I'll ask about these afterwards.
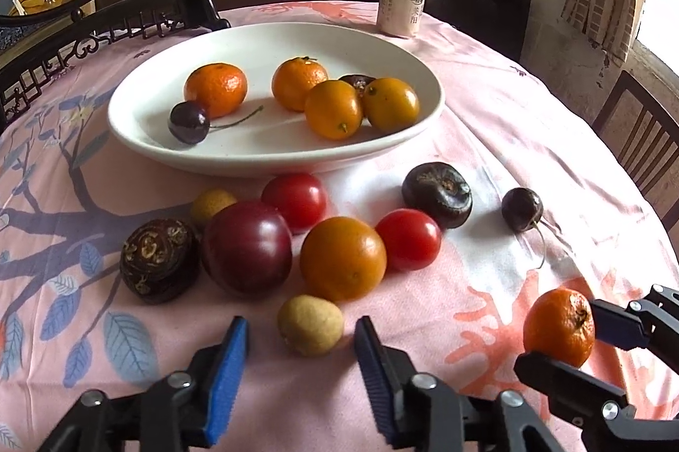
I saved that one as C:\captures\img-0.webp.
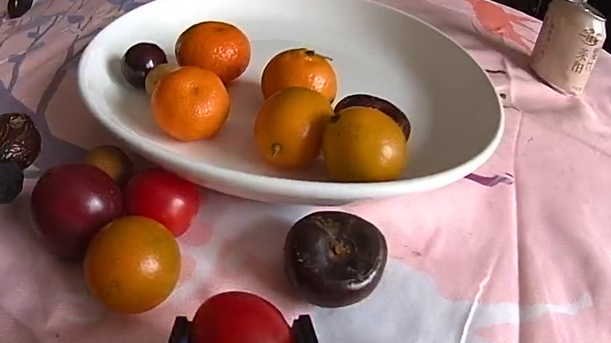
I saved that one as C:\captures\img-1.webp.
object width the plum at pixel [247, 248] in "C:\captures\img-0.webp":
0.037 m
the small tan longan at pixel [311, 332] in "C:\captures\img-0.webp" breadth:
0.026 m
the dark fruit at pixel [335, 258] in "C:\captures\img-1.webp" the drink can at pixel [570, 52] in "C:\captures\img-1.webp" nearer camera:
the dark fruit
